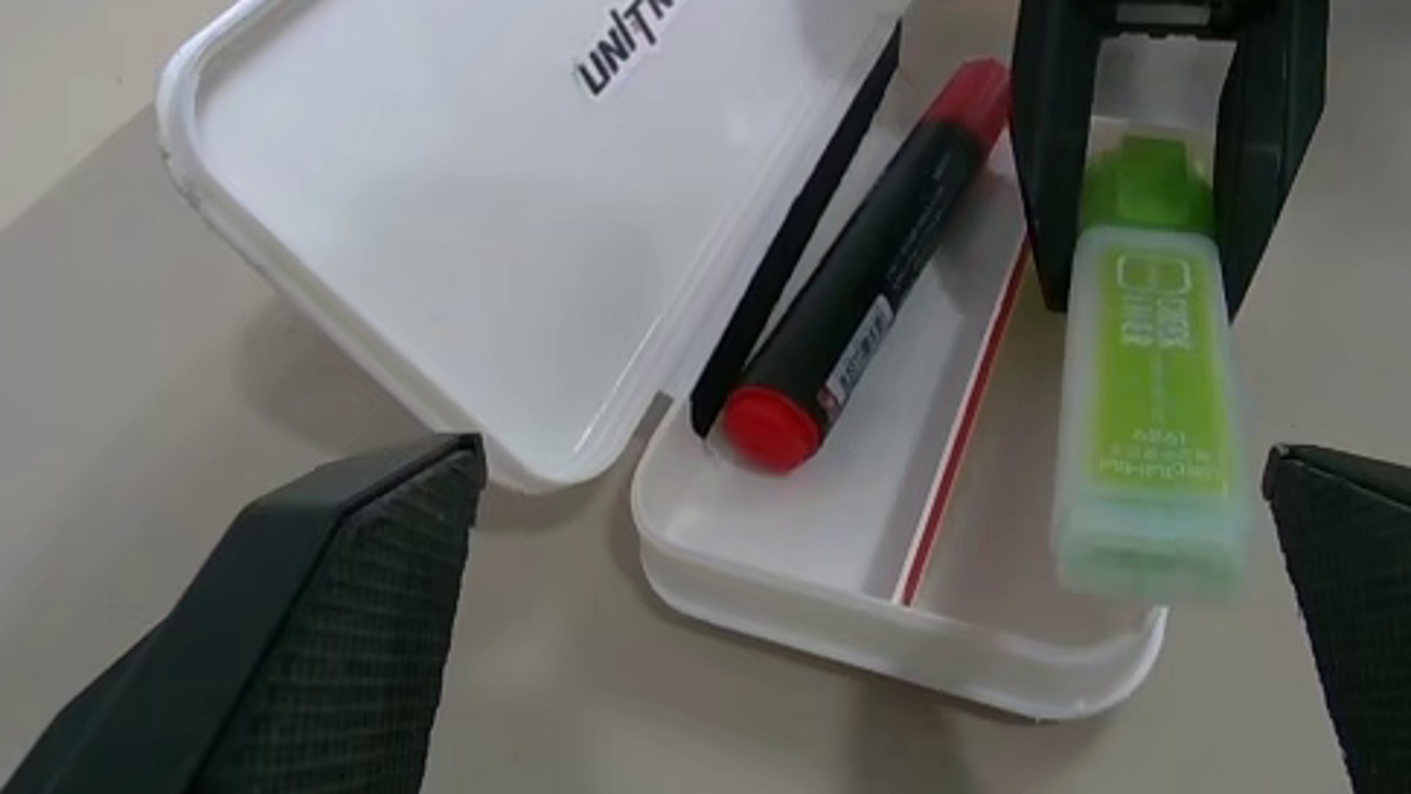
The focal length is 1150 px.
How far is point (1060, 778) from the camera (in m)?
0.162
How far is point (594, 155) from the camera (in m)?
0.224
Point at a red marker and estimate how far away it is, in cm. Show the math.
Position in the image: (865, 274)
Endpoints: (836, 242), (912, 285)
Size in pixels = sqrt((912 - 836)^2 + (285 - 242)^2) = 87 px
Actual size ≈ 1.7 cm
Depth = focal length * actual size / size in pixels = 1150 * 1.7 / 87 = 22.5 cm
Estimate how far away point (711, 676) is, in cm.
18.2
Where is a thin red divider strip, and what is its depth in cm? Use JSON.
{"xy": [961, 431], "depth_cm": 21.0}
